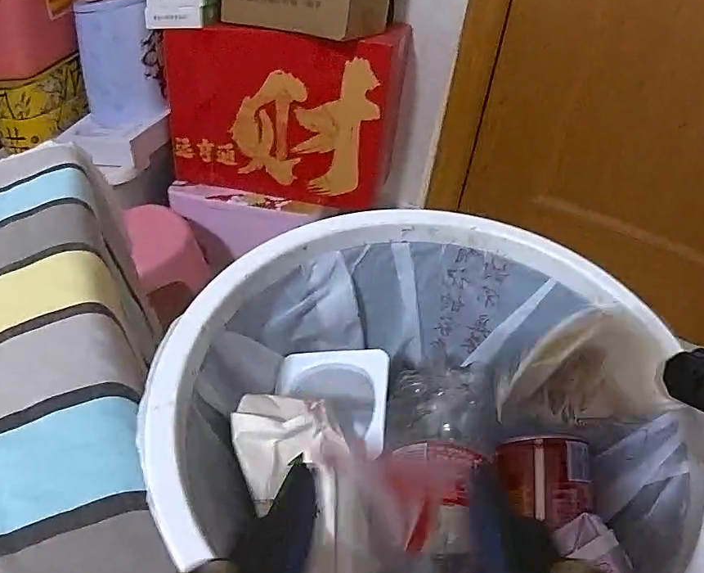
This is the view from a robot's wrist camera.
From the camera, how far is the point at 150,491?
~0.14m
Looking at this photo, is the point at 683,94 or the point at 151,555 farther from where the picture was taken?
The point at 683,94
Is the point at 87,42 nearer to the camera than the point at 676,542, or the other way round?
The point at 676,542
